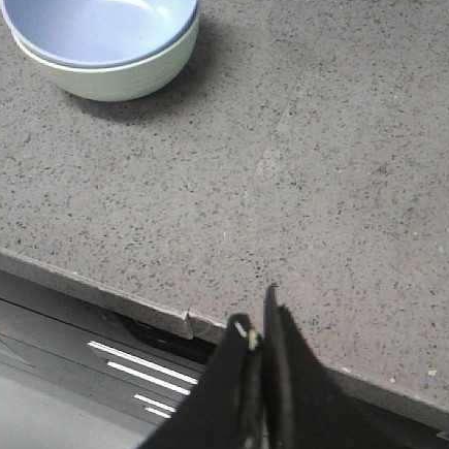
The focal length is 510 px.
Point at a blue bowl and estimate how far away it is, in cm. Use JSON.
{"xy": [79, 22], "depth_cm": 40.8}
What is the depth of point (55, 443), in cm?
99.5
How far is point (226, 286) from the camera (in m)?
0.310
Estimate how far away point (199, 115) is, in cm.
38.6
